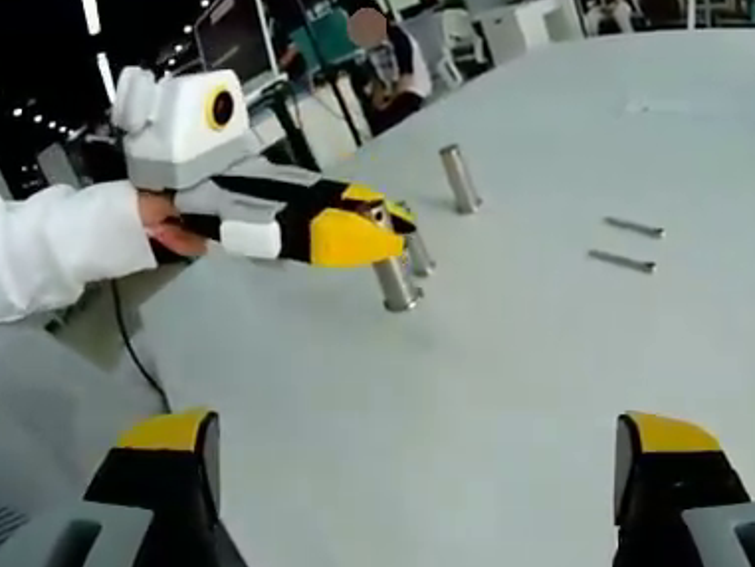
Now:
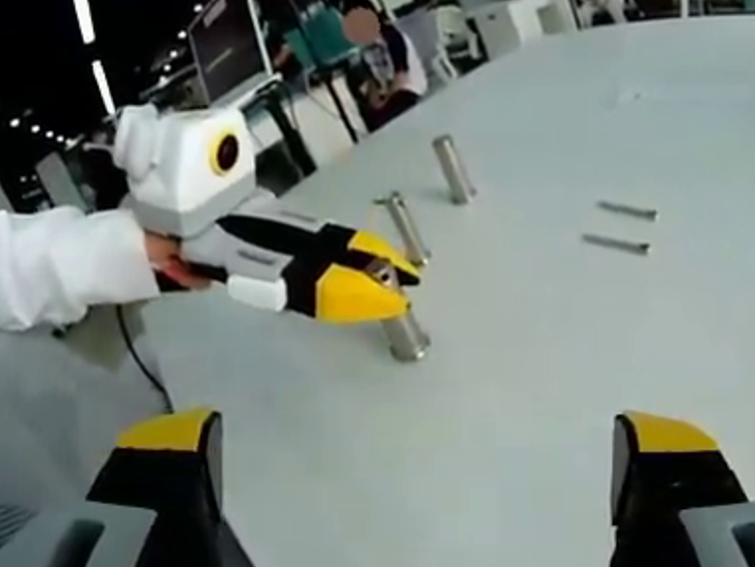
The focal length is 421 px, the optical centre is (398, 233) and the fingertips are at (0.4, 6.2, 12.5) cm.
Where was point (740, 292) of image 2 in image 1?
[745, 312]
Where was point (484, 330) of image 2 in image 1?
[487, 342]
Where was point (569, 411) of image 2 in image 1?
[573, 418]
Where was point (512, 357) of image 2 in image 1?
[514, 372]
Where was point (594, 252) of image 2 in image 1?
[599, 268]
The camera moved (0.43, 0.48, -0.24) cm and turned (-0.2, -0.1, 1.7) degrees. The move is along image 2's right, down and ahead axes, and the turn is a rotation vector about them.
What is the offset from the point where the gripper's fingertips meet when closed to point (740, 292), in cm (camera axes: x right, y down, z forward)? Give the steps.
Match in image 1: (745, 312)
Lens distortion: too large to triangulate
Estimated depth ~ 17.6 cm
Right of the camera ~ 19.0 cm
Down from the camera ~ 3.3 cm
Offset = (right, down, depth) - fingertips = (19.0, 3.3, 17.6) - (0.4, 6.2, 12.5) = (18.6, -2.9, 5.1) cm
Is that point where the fingertips would close? no
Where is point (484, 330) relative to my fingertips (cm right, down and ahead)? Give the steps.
Match in image 1: (487, 342)
Lens distortion: small
Without the rotation = (487, 342) rotated by (0.2, 0.1, -1.7) degrees = (491, 338)
Disparity in y = 338 - 330 = 8 px, too small to triangulate
Estimated depth ~ 25.1 cm
Right of the camera ~ 5.3 cm
Down from the camera ~ 6.0 cm
Offset = (right, down, depth) - fingertips = (5.3, 6.0, 25.1) - (0.4, 6.2, 12.5) = (4.9, -0.2, 12.6) cm
Is that point where the fingertips would close? no
